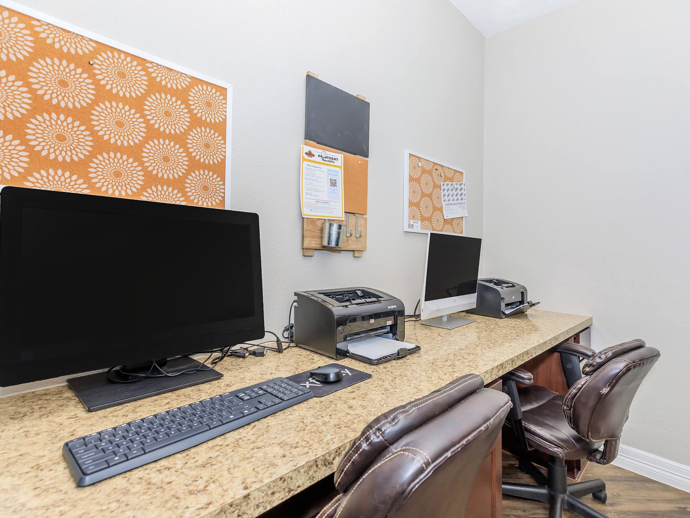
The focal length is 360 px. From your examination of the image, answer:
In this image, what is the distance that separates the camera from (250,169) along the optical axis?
1.44 metres

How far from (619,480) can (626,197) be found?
1.62 metres

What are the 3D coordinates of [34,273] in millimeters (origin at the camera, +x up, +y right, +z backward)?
(-34, -706, -856)

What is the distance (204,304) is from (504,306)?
1706 mm

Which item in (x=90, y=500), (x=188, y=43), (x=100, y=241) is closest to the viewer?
(x=90, y=500)

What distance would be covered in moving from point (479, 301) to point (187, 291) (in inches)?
67.7

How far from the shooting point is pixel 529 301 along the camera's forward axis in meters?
2.44

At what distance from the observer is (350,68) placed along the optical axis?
6.00ft

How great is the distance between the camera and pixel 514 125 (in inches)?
105

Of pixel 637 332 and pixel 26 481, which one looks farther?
pixel 637 332

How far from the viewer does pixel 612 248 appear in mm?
2175

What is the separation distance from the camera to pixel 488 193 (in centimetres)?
280

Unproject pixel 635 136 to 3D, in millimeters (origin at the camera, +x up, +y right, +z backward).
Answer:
(737, 1752, -2109)

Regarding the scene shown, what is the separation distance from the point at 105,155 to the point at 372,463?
1.13 m

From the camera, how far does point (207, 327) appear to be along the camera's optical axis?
113 cm

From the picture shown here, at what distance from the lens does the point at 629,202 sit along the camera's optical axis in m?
2.12

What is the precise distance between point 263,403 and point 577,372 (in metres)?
1.65

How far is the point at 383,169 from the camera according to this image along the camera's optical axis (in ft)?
6.59

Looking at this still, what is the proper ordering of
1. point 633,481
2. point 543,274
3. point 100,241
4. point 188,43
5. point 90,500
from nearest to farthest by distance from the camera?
point 90,500 → point 100,241 → point 188,43 → point 633,481 → point 543,274

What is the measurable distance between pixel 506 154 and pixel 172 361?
8.52ft

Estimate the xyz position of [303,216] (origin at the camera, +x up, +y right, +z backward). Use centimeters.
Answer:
(19, -18, -160)

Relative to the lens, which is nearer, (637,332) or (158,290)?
(158,290)

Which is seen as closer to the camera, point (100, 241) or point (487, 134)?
point (100, 241)
